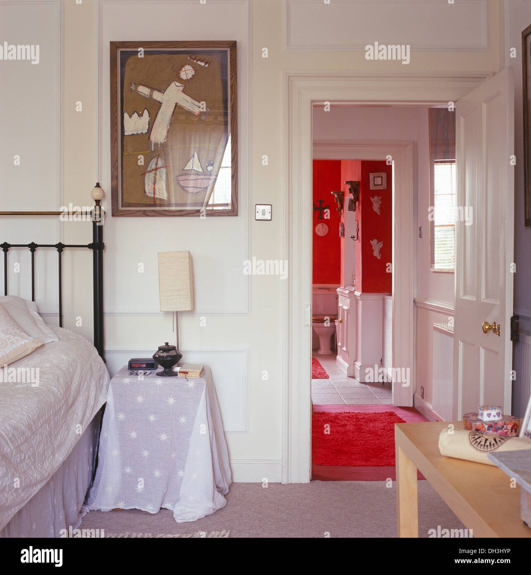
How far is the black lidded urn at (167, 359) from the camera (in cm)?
259.2
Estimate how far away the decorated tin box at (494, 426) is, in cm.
134.2
